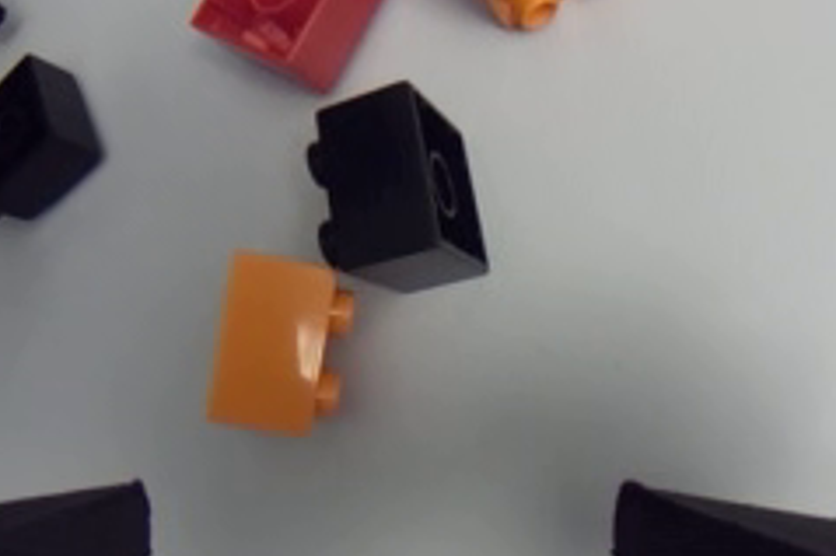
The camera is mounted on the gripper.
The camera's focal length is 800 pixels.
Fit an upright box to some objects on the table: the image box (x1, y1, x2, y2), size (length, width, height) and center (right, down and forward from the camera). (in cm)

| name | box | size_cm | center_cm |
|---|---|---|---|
| black toy brick | [308, 84, 490, 290] | [3.4, 2.4, 3.1] | [-0.1, -1.4, 15.2] |
| orange toy brick | [206, 252, 353, 437] | [3.1, 1.8, 3.4] | [-2.1, 1.4, 15.3] |

